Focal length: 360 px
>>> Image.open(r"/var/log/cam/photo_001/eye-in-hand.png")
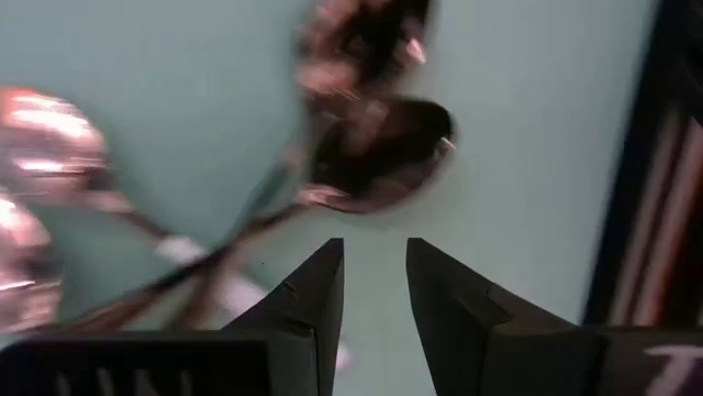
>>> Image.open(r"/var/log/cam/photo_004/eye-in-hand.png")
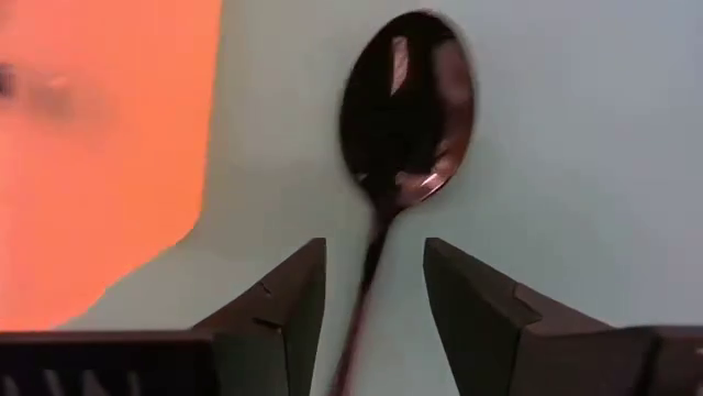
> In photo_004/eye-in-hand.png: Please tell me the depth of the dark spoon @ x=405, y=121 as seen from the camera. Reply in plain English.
It's roughly 124 mm from the lens.
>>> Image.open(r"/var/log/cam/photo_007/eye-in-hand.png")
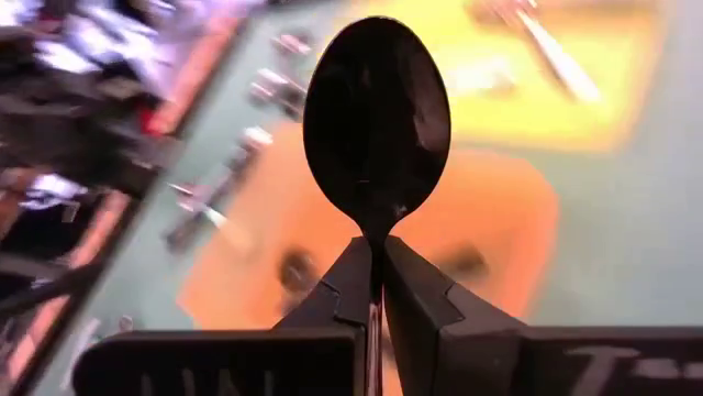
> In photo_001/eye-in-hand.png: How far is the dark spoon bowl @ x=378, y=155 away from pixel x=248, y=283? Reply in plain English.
Close to 84 mm.
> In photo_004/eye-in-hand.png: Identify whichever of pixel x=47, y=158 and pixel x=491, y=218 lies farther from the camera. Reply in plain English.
Pixel x=47, y=158 is the farther one.
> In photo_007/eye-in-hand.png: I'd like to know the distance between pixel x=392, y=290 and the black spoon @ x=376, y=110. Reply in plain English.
Roughly 50 mm.
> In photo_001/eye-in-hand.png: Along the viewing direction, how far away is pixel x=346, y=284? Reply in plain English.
It's roughly 179 mm from the lens.
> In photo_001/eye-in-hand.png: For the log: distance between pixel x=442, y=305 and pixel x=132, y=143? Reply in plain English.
roughly 127 mm
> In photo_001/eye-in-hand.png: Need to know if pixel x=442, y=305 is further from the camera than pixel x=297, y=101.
no
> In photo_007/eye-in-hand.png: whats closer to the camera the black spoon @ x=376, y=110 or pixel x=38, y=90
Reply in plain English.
The black spoon @ x=376, y=110 is in front.
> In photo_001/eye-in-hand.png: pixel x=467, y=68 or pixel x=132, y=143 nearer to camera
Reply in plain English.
Looks like pixel x=132, y=143.
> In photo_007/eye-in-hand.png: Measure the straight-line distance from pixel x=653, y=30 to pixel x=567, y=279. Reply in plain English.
202 mm or so.
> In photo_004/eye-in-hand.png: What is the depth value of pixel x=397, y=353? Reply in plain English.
I'd say 143 mm.
